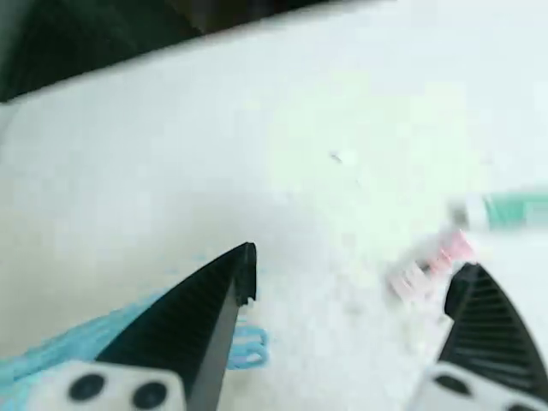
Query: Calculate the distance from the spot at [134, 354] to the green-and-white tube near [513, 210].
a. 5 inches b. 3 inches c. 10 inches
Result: c
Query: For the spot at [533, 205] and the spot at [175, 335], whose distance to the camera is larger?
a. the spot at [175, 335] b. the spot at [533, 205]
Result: b
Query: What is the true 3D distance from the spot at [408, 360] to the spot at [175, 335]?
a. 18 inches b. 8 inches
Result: b
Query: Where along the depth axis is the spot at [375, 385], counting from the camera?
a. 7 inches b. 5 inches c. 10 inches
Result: c
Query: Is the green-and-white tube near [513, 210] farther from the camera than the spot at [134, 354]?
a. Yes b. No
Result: a
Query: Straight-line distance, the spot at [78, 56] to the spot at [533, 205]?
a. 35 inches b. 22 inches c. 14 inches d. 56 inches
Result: a
